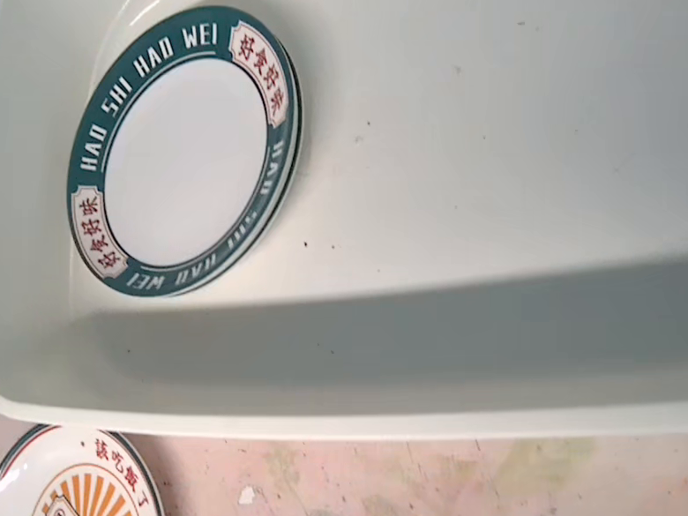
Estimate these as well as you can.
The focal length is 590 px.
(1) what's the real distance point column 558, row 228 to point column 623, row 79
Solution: I get 72 millimetres.
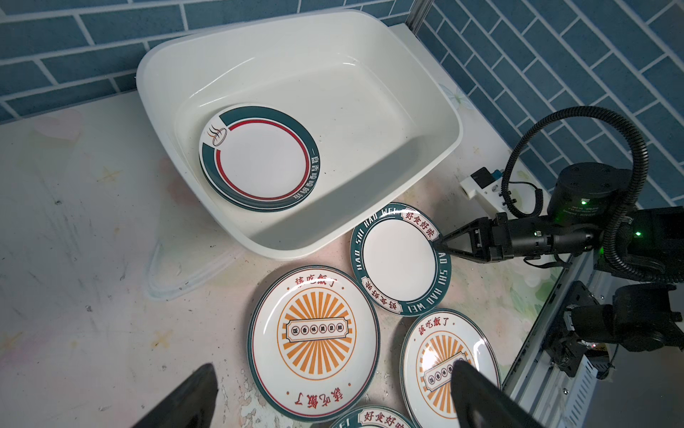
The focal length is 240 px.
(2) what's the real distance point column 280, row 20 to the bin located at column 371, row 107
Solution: I get 214 millimetres.
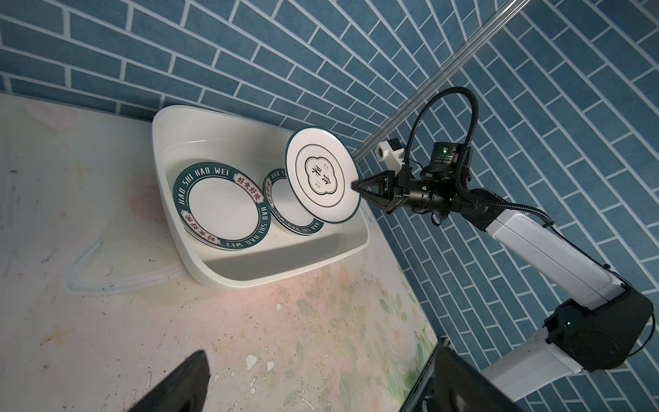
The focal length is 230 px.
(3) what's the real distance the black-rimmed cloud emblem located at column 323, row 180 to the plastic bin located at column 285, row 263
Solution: I get 187 millimetres.
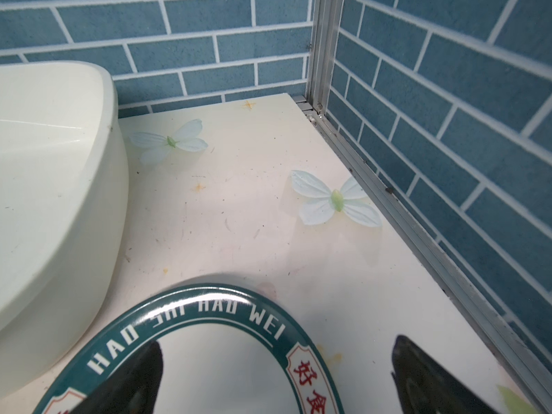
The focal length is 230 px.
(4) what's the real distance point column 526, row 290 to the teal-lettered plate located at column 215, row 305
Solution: I get 273 millimetres.
